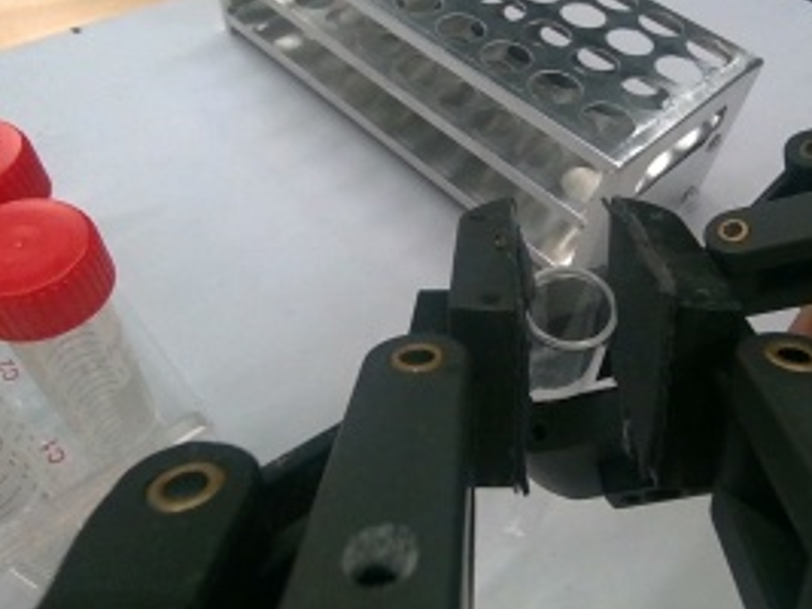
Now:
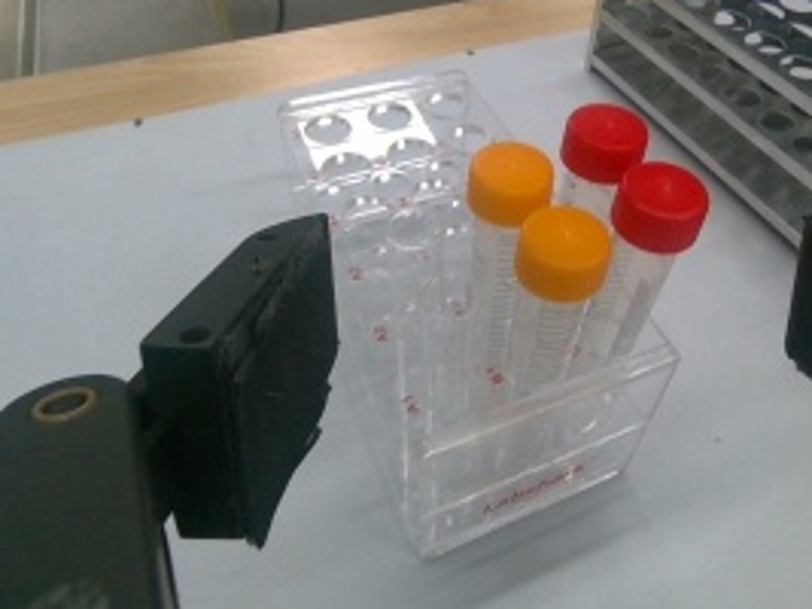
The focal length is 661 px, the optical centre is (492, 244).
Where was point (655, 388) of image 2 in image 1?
hidden
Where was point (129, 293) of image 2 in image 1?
out of view
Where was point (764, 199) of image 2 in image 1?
[425, 158]
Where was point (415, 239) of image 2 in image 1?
out of view
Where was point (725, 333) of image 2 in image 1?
[387, 323]
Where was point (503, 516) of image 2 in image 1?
out of view
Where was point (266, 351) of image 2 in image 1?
on the gripper
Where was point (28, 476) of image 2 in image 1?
on the gripper
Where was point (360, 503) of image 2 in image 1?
out of view
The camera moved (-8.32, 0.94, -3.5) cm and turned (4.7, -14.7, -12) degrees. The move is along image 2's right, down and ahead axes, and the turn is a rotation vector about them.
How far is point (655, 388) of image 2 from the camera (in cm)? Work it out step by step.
In image 1: hidden, so can't triangulate
Depth ≈ 19.0 cm
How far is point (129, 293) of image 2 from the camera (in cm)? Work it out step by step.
In image 1: out of view, so can't triangulate
Depth ≈ 27.3 cm
